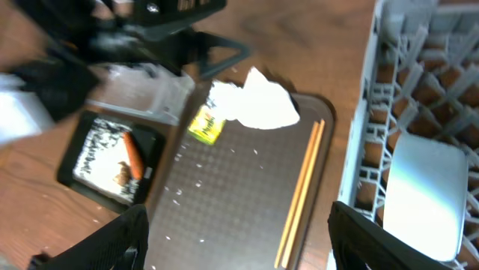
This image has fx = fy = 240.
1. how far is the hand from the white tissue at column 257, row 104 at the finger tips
0.356 m
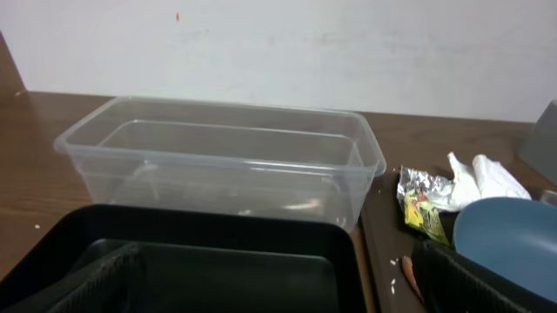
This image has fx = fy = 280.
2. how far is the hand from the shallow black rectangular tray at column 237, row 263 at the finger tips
0.198 m
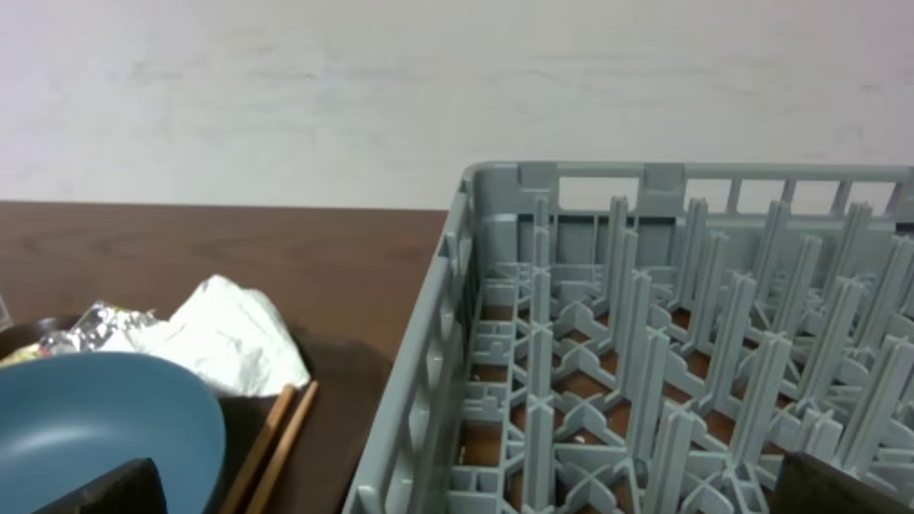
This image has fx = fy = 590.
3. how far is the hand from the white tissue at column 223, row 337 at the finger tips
0.325 m
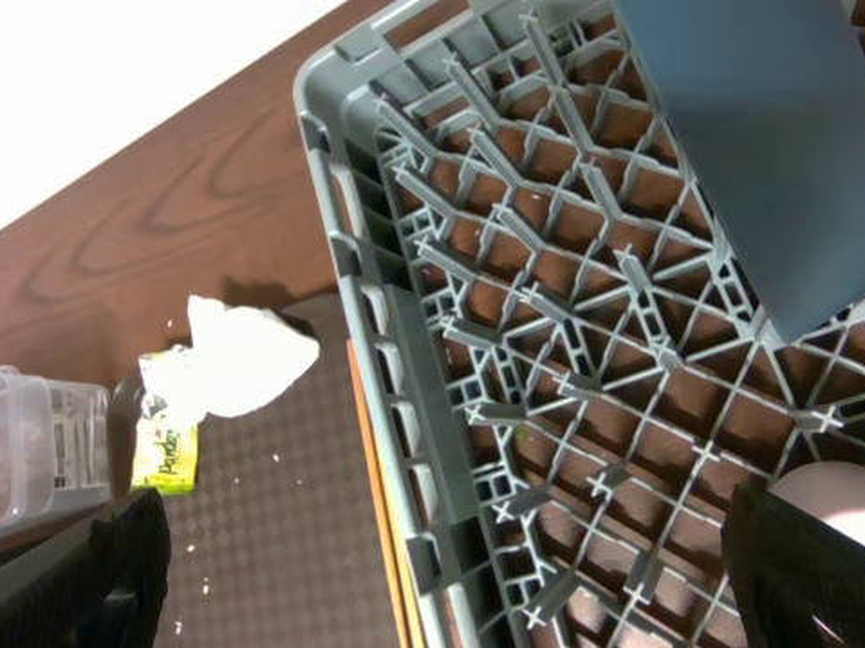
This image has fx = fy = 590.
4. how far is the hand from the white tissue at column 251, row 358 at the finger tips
0.415 m
